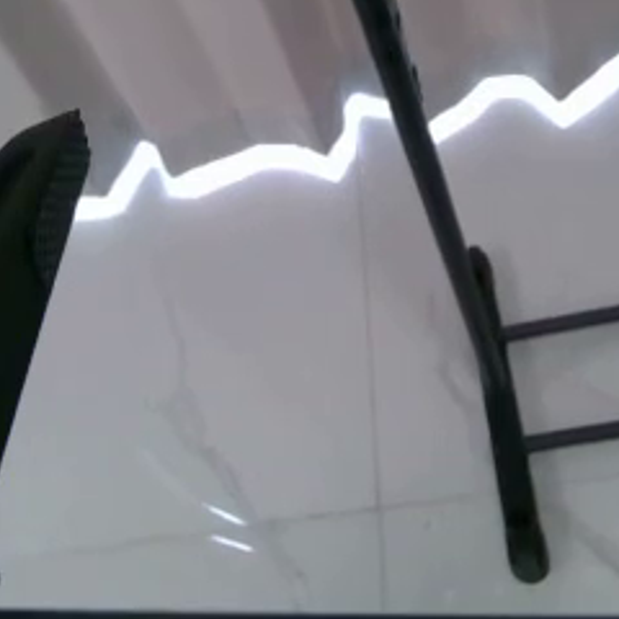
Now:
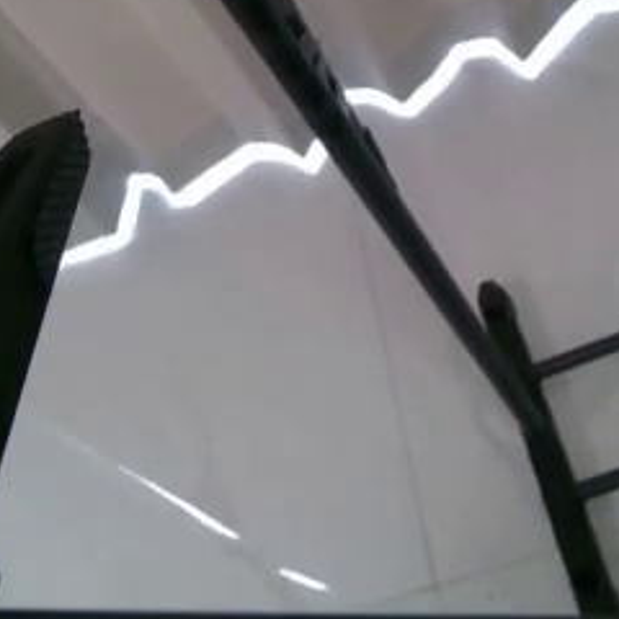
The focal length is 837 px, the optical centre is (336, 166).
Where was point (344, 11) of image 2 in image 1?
hidden
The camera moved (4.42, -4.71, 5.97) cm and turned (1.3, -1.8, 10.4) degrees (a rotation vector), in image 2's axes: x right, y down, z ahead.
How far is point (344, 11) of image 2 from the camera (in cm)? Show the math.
Match in image 1: hidden, so can't triangulate
Depth by eye: about 104.8 cm
